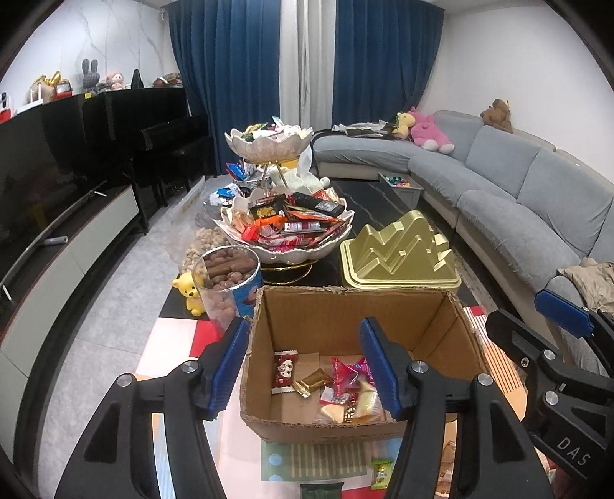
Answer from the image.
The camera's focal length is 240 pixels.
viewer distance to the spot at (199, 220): 459 millimeters
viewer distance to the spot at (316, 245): 428 millimeters
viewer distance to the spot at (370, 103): 2036 millimeters
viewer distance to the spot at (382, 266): 324 millimeters
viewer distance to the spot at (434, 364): 263 millimeters
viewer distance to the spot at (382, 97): 1996 millimeters
